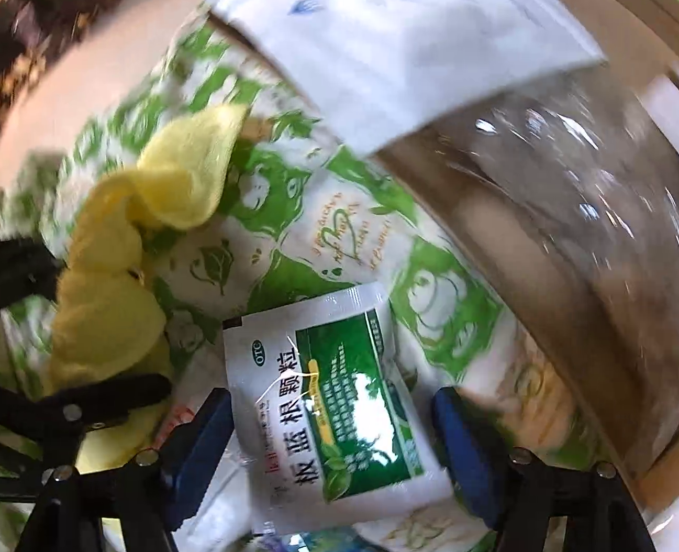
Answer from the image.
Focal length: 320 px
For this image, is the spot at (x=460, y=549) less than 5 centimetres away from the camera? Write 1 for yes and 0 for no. 0
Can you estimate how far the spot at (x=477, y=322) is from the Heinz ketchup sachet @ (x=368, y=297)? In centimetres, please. No Heinz ketchup sachet visible.
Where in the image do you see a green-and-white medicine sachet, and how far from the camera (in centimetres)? (x=327, y=392), 10.0 centimetres
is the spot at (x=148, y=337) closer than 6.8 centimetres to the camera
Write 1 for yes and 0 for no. 0
